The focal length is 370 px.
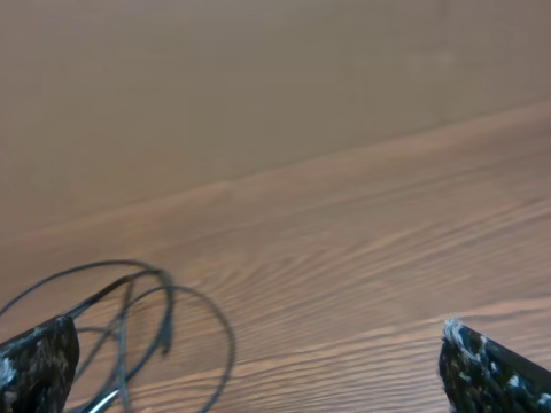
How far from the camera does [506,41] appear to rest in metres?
0.570

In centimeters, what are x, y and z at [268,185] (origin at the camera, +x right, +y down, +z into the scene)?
(-1.2, -3.2, 57.1)

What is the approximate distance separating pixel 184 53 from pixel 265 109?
5.68 inches

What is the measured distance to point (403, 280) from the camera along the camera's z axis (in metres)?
0.340

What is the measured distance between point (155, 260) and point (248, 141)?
248mm

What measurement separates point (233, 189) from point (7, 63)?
1.218 ft

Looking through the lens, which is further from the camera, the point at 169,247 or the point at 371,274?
the point at 169,247

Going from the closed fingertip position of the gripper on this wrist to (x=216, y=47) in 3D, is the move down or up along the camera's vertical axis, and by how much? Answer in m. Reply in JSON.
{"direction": "up", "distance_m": 0.263}

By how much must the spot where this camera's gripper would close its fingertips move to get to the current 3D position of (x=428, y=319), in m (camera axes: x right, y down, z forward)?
(0.125, 0.055, 0.202)

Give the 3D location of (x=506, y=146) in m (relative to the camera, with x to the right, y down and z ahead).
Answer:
(0.311, -0.081, 0.509)

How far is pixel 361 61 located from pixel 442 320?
408mm

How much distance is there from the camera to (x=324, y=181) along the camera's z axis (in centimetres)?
54.1

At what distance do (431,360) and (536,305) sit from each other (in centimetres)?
9.6

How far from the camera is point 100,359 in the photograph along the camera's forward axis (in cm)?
33.2

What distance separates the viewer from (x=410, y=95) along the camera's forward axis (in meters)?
0.593

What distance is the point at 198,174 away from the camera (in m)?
0.620

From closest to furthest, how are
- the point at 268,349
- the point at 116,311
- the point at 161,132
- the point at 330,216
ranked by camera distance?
the point at 268,349, the point at 116,311, the point at 330,216, the point at 161,132

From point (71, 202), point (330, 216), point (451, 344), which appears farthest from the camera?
point (71, 202)

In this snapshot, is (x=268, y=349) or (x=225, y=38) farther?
(x=225, y=38)

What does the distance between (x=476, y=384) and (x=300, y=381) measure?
214mm

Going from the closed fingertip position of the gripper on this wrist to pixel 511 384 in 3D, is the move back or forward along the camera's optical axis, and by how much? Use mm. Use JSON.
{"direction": "back", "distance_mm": 25}

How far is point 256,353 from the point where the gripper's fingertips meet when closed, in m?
0.227

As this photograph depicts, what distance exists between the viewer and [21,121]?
0.555 metres

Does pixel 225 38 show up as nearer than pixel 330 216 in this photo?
No

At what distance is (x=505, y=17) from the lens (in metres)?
0.554

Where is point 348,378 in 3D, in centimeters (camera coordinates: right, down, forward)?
(5.2, 12.4, 26.9)

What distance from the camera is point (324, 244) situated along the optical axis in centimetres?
41.0
